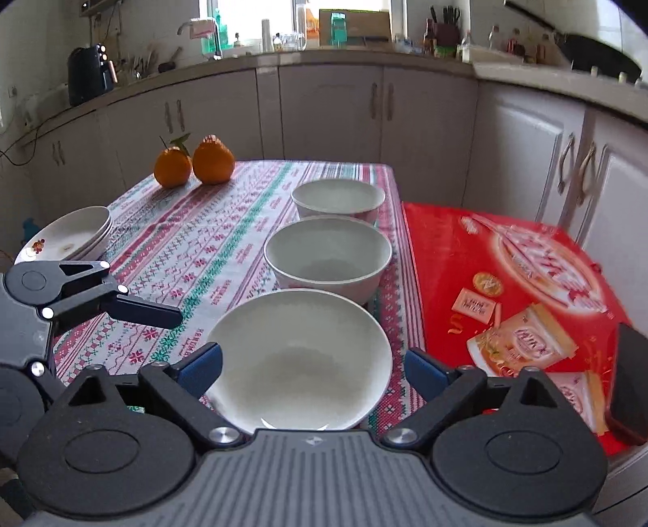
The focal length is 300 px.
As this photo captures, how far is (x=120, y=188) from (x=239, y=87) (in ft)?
2.684

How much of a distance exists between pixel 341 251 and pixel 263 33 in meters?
1.477

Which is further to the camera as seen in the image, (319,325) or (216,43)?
(216,43)

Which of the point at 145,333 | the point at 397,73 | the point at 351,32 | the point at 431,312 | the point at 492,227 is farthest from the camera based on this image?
the point at 351,32

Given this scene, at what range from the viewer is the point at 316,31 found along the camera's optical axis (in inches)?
44.40

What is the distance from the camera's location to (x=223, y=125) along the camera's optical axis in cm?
106.8

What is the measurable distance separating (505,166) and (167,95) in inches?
50.84

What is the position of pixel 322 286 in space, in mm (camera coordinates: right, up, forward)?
(6, -6, 217)

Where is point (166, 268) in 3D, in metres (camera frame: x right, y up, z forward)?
(-0.176, 0.012, 0.332)

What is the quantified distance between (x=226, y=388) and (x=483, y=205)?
109.0cm

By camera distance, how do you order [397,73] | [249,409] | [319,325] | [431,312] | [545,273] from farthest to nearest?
[397,73] → [545,273] → [431,312] → [319,325] → [249,409]

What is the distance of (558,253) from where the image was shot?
350mm

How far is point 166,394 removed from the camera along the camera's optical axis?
0.234 ft

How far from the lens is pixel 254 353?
0.661 ft

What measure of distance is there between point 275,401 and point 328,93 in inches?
42.92

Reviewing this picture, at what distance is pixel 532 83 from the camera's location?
47.4 cm

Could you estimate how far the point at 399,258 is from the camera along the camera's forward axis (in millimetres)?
334

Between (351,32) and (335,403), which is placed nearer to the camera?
(335,403)

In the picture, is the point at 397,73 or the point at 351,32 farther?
the point at 351,32

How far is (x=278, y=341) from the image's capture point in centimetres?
20.9

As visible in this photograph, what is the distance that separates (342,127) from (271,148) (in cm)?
29.8

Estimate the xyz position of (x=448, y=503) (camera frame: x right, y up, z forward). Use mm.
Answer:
(22, -37, 35)

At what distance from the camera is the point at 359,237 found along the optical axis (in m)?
0.289
